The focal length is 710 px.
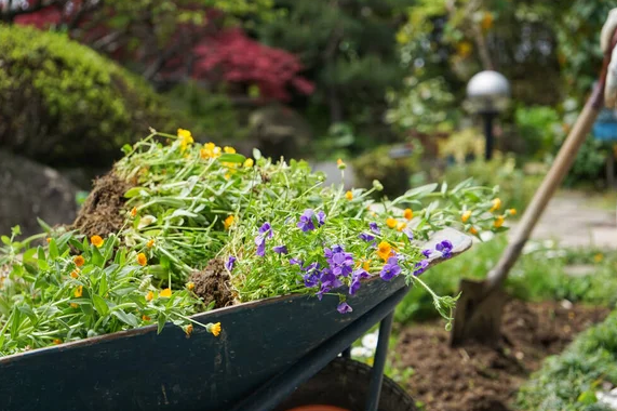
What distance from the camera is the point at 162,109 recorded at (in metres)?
5.58

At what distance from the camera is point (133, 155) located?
1907mm

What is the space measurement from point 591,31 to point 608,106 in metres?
5.64

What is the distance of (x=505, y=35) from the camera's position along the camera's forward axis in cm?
1059

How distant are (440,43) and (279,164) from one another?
1092 cm

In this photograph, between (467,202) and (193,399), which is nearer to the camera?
(193,399)

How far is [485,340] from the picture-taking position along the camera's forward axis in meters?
3.02

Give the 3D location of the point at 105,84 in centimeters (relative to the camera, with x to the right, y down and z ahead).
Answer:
(-142, -84, 499)

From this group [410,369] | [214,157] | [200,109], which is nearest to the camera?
[214,157]

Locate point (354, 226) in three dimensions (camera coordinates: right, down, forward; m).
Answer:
(0.11, 0.05, 1.65)

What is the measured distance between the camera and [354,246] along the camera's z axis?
1.56 metres

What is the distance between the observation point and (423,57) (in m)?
11.8

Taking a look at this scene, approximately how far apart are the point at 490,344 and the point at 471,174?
4166 millimetres

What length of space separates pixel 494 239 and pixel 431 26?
7.90 m

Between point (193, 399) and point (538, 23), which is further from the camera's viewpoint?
point (538, 23)

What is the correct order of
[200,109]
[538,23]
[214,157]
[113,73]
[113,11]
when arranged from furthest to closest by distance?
1. [538,23]
2. [200,109]
3. [113,11]
4. [113,73]
5. [214,157]

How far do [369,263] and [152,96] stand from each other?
4484mm

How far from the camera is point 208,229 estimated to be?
1669mm

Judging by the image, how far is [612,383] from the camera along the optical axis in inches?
99.8

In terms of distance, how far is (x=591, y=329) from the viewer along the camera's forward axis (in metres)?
2.83

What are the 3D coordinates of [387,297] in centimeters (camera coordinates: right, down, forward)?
(18, 21, 163)

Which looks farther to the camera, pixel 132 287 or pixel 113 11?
pixel 113 11

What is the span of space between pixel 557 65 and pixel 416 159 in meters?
4.36
